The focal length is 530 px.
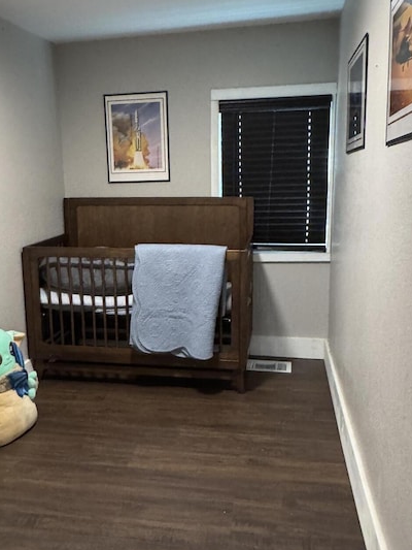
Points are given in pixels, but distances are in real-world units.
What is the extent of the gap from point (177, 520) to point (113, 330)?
1640mm

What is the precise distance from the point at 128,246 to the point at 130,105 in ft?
3.36

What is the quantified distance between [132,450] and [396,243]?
1631 mm

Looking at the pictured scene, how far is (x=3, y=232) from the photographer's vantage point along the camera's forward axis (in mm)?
3131

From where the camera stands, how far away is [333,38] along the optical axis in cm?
361

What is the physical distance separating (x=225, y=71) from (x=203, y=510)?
287 centimetres

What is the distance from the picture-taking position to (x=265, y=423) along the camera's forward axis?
288 cm

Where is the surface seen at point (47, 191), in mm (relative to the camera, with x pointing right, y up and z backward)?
(-1133, 597, -3735)

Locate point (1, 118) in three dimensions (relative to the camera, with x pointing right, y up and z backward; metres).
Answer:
(-1.22, 0.94, -3.11)

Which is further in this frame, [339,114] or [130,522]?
[339,114]

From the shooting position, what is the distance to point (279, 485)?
2297mm

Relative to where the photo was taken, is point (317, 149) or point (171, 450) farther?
point (317, 149)

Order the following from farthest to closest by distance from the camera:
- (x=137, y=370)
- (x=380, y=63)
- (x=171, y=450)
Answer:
(x=137, y=370), (x=171, y=450), (x=380, y=63)

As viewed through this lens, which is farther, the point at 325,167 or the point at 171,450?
the point at 325,167

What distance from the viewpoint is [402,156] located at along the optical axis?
1.62m

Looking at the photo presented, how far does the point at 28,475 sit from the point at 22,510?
27 centimetres

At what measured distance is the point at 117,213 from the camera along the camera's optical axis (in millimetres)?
3960

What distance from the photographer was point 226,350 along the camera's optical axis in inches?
129

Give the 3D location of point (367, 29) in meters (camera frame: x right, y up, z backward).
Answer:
(0.68, 1.03, -2.30)

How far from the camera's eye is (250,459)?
2.51 metres

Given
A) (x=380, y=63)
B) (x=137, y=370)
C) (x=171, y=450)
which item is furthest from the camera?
(x=137, y=370)

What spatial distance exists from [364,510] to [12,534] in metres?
1.32

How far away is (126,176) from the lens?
3955mm
